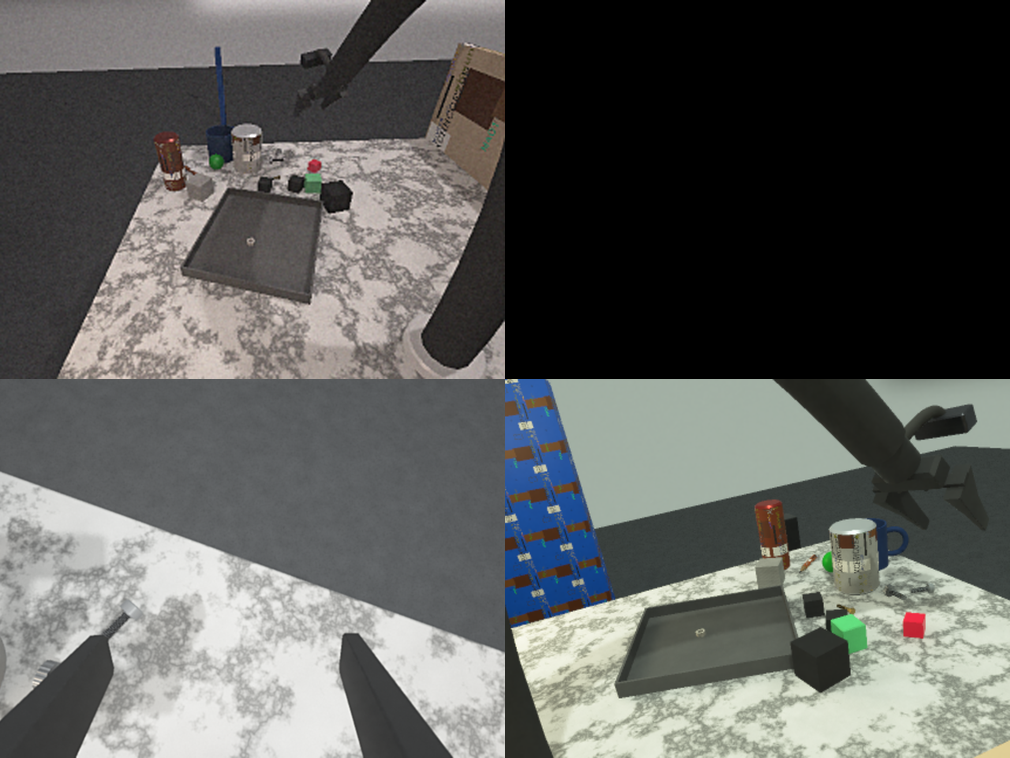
### In the actual world, the surface at <456, 430> is how far from the surface at <82, 750>?
[1] 1.542 metres
[2] 3.224 metres
[3] 2.230 metres
[1]

### I'd like the distance from the camera to the bolt near <123, 618>.
[1] 0.367 metres
[2] 0.230 metres
[2]

### Can you estimate how far the surface at <91, 410> is from the bolt near <123, 618>?
[1] 0.632 metres
[2] 0.335 metres
[3] 1.195 metres
[3]

### Say the depth of the surface at <456, 430>.
[1] 1.879 metres
[2] 1.324 metres
[2]

